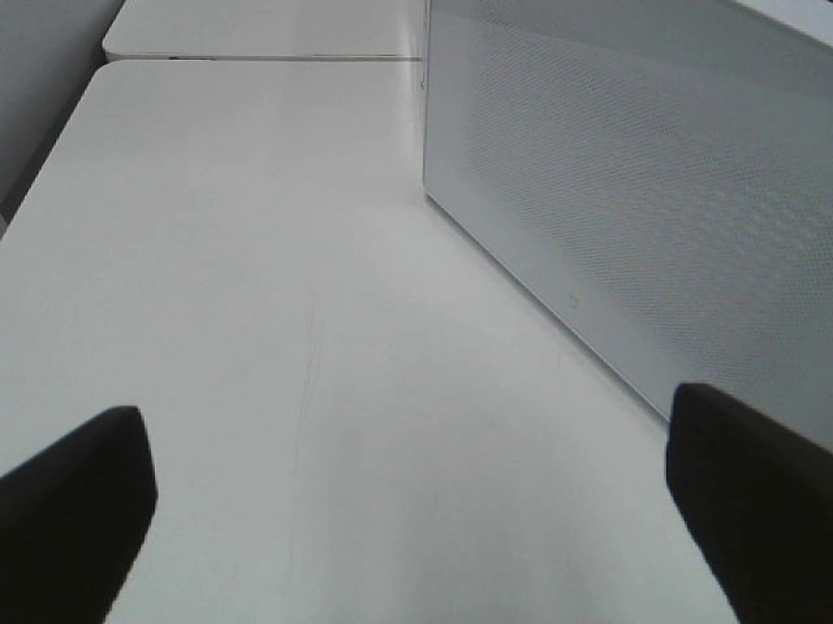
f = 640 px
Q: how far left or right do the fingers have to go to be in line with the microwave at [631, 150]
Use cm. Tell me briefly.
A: Probably 11.4cm to the right.
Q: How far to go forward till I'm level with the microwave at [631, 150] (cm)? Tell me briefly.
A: Around 22.8cm forward.
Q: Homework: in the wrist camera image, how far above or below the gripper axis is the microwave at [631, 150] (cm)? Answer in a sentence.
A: It's 2.0cm up.
